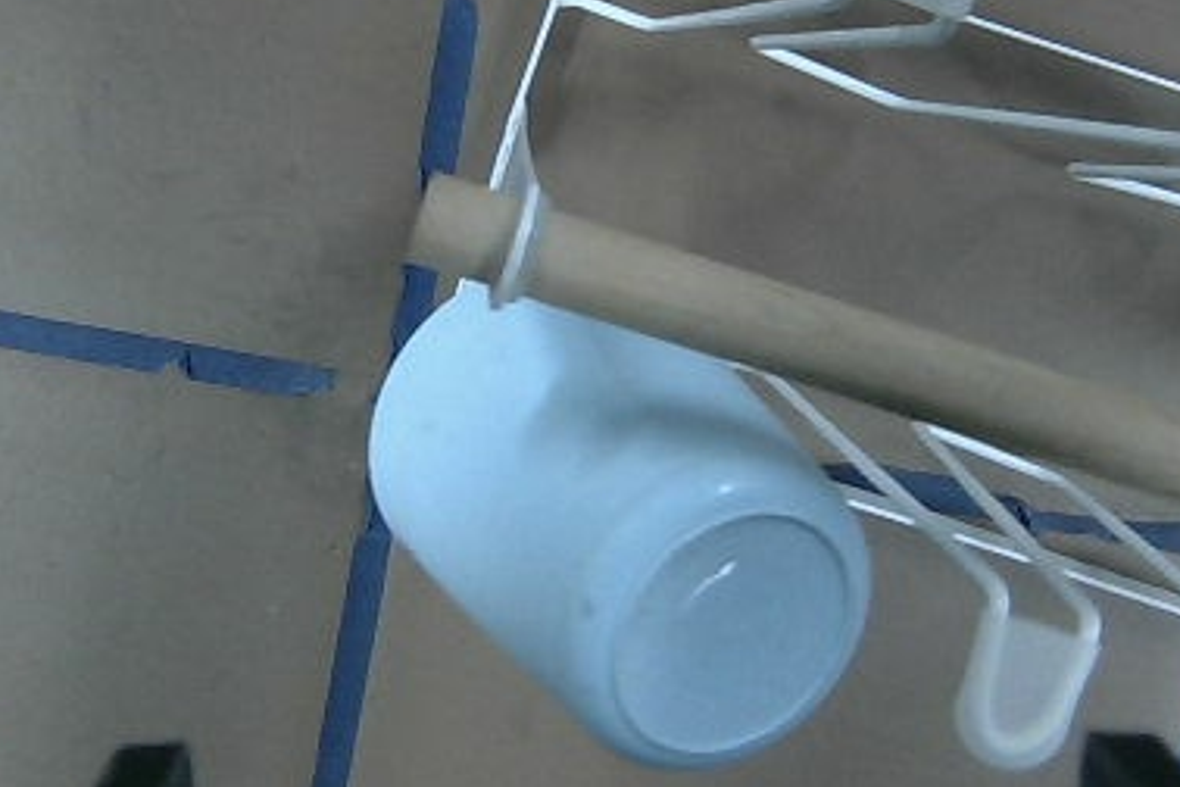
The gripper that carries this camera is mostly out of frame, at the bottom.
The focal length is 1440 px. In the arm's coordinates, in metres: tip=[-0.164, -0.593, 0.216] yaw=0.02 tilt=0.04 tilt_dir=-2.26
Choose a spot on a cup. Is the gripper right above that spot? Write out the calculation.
Cup: at (582, 476)
Where the gripper would land: (611, 577)
Error right in the image ≈ -0.005 m
Error up in the image ≈ 0.012 m
Image right, in the arm's axes = (cos(yaw), sin(yaw)) = (cos(0.02), sin(0.02)) = (1.000, 0.020)
Image up, in the arm's axes = (-sin(yaw), cos(yaw)) = (-0.020, 1.000)
Move = error right × image right + error up × image up = -0.005 × (1.000, 0.020) + 0.012 × (-0.020, 1.000) = (-0.005, 0.012) m
New position = tip + move = (-0.164, -0.593) + (-0.005, 0.012) = (-0.169, -0.581) m
Distance to move = √((-0.005)² + 0.012²) = 0.013 m
Lined up (within 0.02 m)? 0.013 < 0.02, so yes
